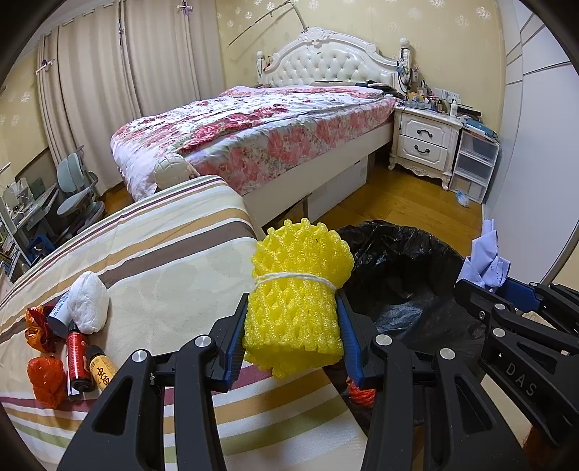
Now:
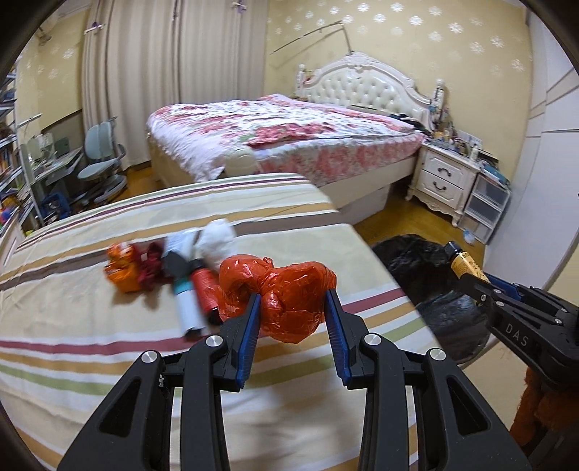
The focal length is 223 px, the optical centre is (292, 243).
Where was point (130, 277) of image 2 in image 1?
[39, 340]
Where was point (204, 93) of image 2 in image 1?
[166, 102]
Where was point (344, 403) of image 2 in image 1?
out of view
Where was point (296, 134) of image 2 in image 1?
[238, 124]
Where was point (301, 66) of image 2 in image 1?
[259, 54]
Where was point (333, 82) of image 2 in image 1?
[293, 62]
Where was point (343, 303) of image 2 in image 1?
hidden
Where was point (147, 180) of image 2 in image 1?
[125, 201]
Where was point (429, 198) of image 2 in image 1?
[413, 164]
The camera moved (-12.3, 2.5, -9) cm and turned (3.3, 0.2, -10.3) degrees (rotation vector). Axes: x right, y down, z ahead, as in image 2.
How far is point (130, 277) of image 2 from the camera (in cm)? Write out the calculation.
Match in image 1: (39, 340)
Lens distortion: too large to triangulate
Estimated depth ≈ 17.6 cm
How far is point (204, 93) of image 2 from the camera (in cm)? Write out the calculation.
Match in image 1: (166, 102)
Lens distortion: too large to triangulate
Estimated depth ≈ 217.8 cm
